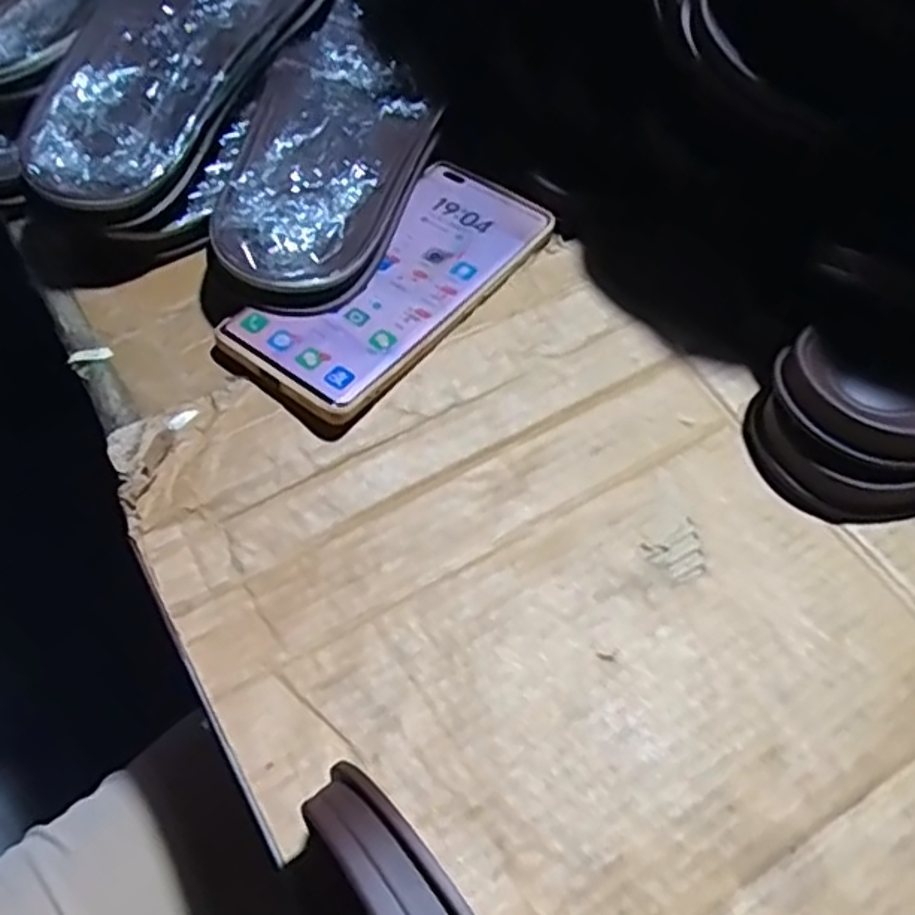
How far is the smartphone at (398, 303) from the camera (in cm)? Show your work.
Edge pixels: (270, 389), (491, 183)
Physical span across the line of sight ≈ 14.1 cm
Apparent span = √((491 - 270)² + (389 - 183)²) = 302 px
Focal length ≈ 840 px
Distance = focal length · physical span / apparent span = 840 · 14.1 / 302 = 39.2 cm
